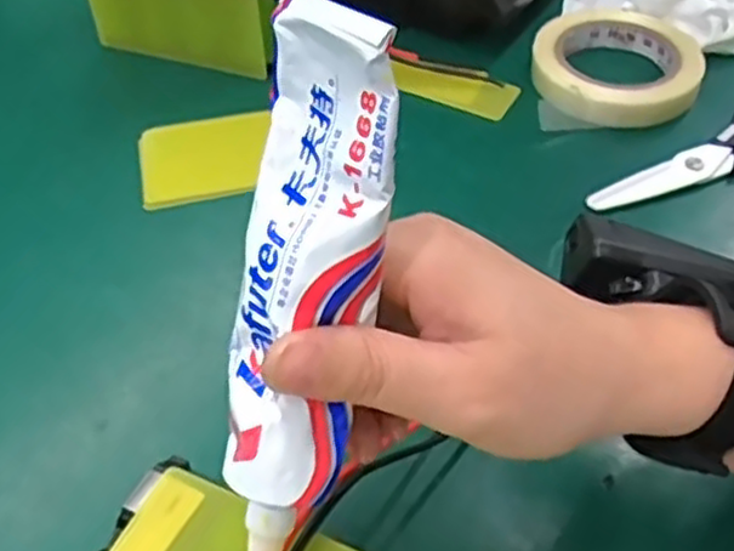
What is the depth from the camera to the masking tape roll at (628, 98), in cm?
57.2
